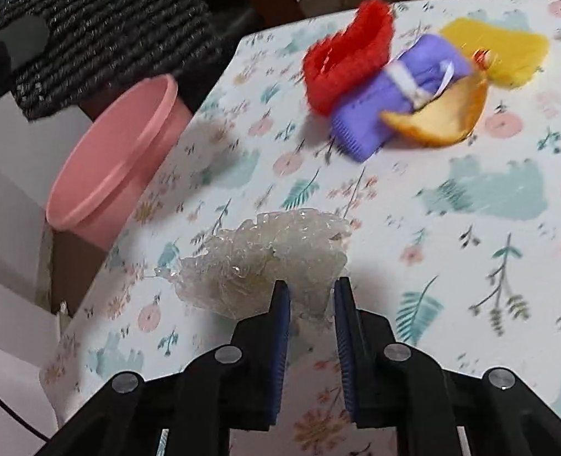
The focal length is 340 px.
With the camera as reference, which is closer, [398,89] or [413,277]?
[413,277]

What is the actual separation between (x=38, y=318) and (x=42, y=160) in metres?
1.11

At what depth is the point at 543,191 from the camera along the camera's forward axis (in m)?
0.13

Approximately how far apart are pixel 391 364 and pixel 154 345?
169mm

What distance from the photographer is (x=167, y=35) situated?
0.12 m

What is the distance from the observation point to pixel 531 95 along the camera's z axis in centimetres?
15.2

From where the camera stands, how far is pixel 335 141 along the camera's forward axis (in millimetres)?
215

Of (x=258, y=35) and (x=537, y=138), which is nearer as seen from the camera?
(x=537, y=138)

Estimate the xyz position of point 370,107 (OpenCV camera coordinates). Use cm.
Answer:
(5.1, -6.8, 18.0)

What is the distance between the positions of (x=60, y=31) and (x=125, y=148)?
1.272 ft

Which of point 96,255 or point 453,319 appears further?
point 96,255

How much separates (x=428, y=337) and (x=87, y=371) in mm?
234

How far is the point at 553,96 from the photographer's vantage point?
0.470 ft

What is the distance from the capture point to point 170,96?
31.2 centimetres

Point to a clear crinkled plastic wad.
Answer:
(260,261)

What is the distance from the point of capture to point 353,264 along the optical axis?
16.3 cm

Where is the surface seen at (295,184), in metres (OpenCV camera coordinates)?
(0.009, -0.027, 0.213)

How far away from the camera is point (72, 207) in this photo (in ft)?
1.28
